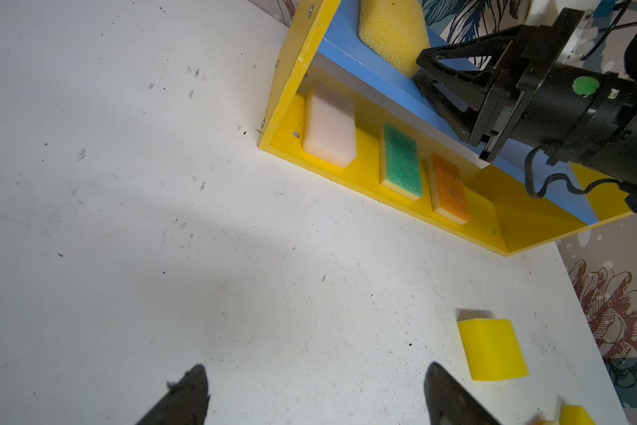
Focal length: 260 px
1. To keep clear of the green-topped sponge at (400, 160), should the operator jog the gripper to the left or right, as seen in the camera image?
left
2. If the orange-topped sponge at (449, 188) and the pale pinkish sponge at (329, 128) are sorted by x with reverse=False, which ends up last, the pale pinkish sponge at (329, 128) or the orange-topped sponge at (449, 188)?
the orange-topped sponge
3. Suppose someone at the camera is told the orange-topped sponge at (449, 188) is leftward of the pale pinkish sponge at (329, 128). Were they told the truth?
no
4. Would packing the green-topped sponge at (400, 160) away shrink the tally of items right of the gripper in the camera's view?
yes
